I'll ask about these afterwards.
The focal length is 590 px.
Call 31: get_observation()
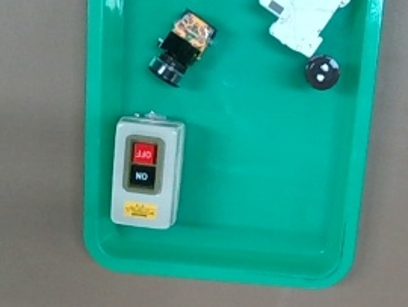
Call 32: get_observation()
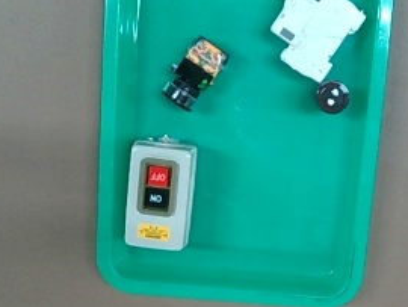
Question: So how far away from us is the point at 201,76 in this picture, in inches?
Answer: Close to 21.7in.

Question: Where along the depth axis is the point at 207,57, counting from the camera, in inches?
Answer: Roughly 21.6in from the viewpoint.

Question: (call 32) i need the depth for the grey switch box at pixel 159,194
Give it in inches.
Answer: Approximately 21.3in.

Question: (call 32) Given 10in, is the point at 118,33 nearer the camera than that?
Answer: No.

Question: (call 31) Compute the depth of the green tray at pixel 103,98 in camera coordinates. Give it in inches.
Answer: 21.8in, roughly.

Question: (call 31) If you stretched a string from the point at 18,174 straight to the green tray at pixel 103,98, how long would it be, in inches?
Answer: ~5.1in

